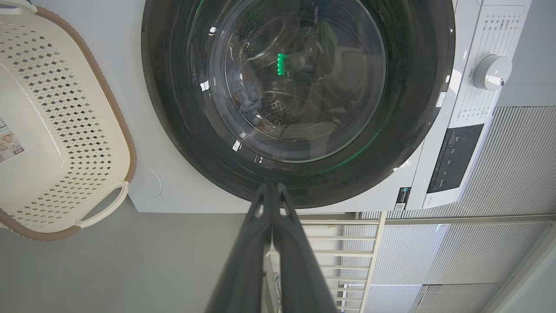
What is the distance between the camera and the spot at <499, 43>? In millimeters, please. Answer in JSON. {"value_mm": 280}
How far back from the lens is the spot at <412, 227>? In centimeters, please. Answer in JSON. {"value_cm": 149.5}
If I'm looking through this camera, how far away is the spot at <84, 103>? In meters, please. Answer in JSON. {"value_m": 0.351}
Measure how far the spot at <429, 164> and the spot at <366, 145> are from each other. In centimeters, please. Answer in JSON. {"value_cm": 13.4}
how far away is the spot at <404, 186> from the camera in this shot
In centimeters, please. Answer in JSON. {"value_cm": 40.4}
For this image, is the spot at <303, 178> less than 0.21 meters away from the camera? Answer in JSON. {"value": false}
